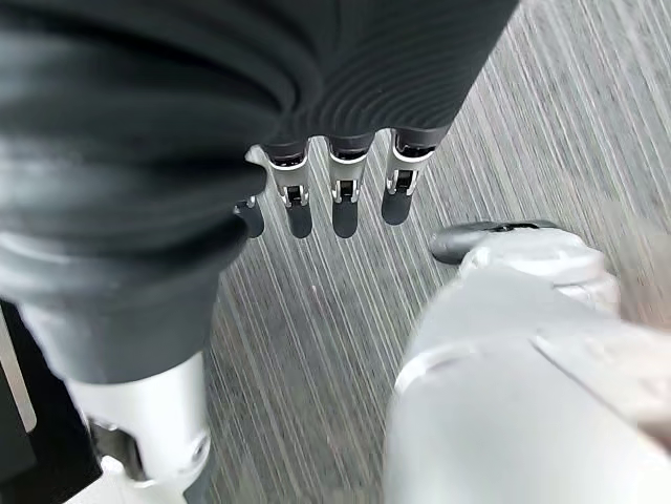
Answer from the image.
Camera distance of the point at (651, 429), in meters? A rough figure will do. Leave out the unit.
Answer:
0.14
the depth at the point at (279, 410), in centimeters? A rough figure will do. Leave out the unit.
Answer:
73
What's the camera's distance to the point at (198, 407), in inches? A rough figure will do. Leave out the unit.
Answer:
3
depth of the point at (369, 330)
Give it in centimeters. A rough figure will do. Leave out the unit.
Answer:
67
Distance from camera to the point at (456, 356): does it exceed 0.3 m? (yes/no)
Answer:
No.
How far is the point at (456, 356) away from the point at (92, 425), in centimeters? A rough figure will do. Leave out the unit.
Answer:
18
